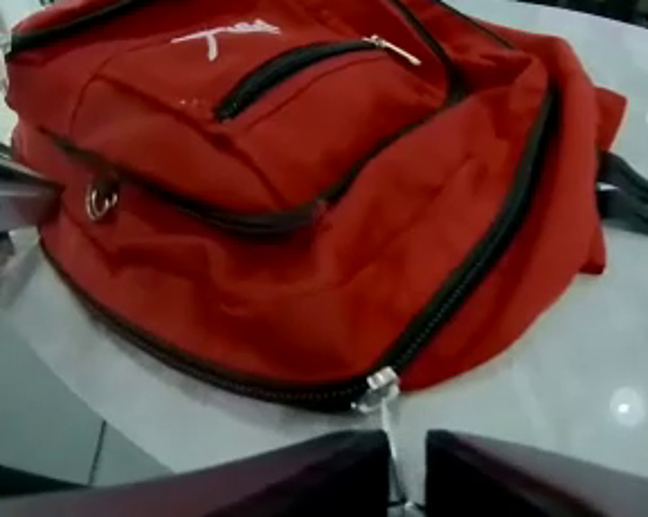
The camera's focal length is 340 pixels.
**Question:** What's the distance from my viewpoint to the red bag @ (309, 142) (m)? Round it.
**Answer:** About 0.17 meters.

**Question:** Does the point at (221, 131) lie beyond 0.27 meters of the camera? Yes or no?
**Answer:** No.

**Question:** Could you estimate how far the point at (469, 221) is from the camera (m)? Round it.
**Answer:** About 0.15 meters.

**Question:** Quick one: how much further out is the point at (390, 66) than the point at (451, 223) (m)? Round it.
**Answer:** About 0.05 meters.

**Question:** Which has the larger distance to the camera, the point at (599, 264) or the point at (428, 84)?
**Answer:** The point at (428, 84).

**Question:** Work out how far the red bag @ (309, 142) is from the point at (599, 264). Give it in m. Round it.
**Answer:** About 0.17 meters.

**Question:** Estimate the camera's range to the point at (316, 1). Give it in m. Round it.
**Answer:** About 0.22 meters.

